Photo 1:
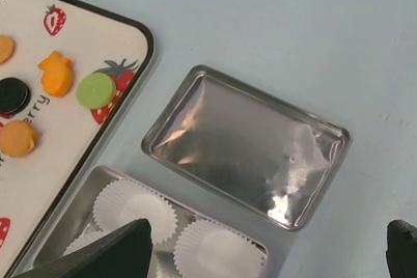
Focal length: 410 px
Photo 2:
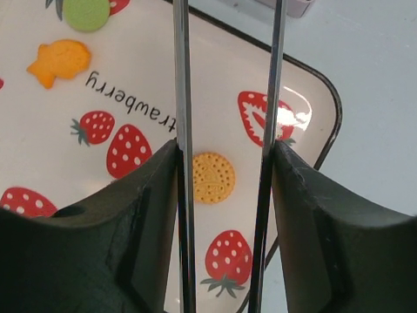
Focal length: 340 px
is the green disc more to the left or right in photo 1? left
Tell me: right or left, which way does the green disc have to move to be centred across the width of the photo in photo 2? right
